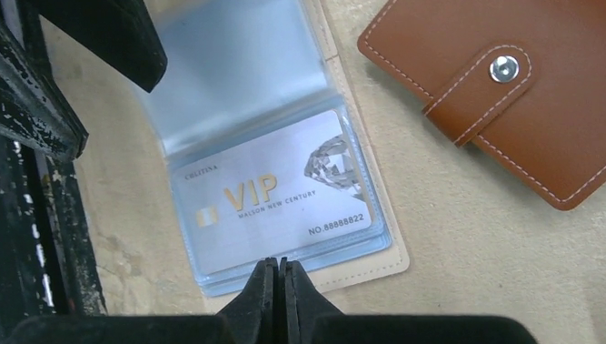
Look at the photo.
Relative to the camera, is point (57, 212) nearer than point (595, 80)?
Answer: no
Tell which is farther away: point (90, 180) or point (195, 166).
Answer: point (90, 180)
If you stretched a string from point (195, 166) straight to point (57, 212), how long would it be (inches)?
Answer: 4
What's the as-the-crow-flies distance from point (148, 278) to point (553, 232) (inches)?
Answer: 8
I'd like the distance from the camera to point (553, 232). Use inches.
Answer: 6
Depth estimate for point (148, 278), please. Use inches.
Answer: 8
Can you tell how far point (60, 211) is from the camera (inches)?
Answer: 9
